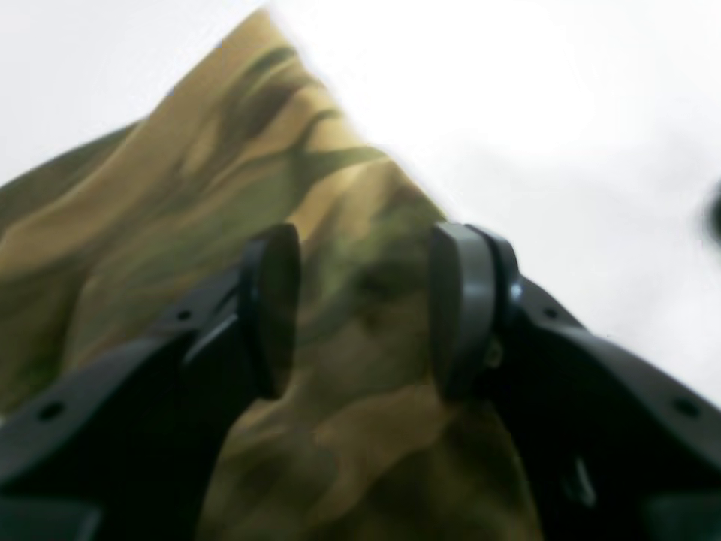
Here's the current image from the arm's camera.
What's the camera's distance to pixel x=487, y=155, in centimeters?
18.2 cm
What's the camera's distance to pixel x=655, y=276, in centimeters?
14.7 cm
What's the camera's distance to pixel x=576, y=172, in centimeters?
17.2 cm
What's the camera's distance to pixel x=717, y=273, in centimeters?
14.4 cm
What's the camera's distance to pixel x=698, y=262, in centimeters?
14.7 cm
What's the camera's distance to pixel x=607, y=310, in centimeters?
14.5 cm
